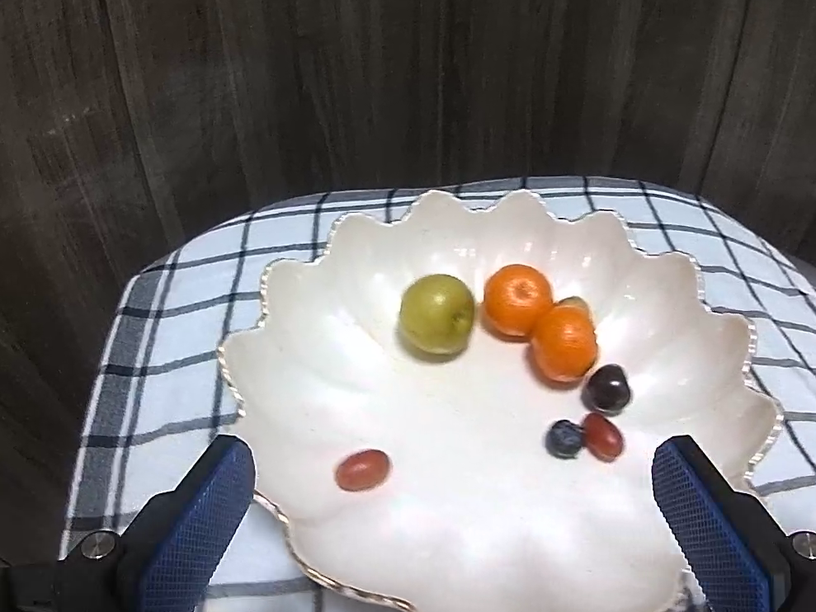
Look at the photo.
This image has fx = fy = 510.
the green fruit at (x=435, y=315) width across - 4.5 centimetres
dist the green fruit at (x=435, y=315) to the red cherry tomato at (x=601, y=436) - 11.7 centimetres
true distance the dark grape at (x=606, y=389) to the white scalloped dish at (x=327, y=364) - 16.3 centimetres
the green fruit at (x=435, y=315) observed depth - 29.5 centimetres
